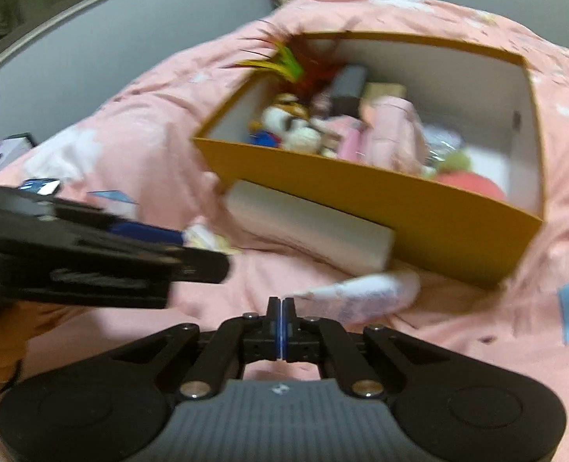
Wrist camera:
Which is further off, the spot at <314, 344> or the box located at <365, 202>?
the box located at <365, 202>
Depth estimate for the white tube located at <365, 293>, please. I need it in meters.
approx. 0.20 meters
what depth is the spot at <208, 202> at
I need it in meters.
approx. 0.33 meters
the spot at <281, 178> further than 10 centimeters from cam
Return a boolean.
true
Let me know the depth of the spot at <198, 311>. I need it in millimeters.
approx. 256 millimeters
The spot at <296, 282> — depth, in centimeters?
approx. 26 centimeters
